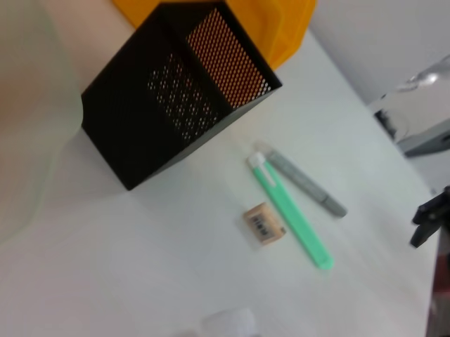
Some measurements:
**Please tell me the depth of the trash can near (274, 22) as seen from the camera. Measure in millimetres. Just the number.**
323

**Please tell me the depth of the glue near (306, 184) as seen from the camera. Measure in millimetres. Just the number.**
445

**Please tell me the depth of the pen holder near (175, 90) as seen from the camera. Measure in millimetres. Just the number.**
247

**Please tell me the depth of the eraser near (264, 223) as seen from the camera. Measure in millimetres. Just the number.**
357

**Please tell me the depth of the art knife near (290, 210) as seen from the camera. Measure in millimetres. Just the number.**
402

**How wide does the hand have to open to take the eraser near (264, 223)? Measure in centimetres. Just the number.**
2.5

